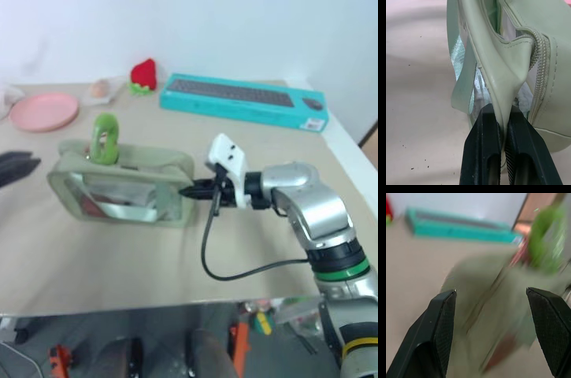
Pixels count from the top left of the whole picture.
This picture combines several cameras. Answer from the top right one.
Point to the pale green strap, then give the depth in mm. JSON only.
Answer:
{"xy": [496, 73], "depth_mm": 73}

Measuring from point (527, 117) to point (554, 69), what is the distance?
33 millimetres

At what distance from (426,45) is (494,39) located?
0.26m

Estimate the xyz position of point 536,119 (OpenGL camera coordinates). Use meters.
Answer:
(0.036, -0.017, -0.094)

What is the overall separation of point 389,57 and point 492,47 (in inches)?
10.95

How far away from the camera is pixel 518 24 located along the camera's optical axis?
8.8 cm

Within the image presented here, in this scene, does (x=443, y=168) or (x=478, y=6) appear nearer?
(x=478, y=6)

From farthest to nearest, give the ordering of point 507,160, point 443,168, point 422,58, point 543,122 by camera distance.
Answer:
point 422,58 → point 443,168 → point 543,122 → point 507,160

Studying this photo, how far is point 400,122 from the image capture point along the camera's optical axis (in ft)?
0.69

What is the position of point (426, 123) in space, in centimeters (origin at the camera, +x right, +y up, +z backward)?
(-7.1, -4.2, -20.9)

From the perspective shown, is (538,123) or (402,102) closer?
(538,123)

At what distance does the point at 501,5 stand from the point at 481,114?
79 mm

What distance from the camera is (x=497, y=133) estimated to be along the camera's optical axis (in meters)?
0.06

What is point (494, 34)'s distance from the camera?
89 millimetres

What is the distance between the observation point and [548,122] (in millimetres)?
96

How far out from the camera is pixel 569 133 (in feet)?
0.35

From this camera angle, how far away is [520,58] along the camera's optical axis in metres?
0.08

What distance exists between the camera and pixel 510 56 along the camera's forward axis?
0.08 m
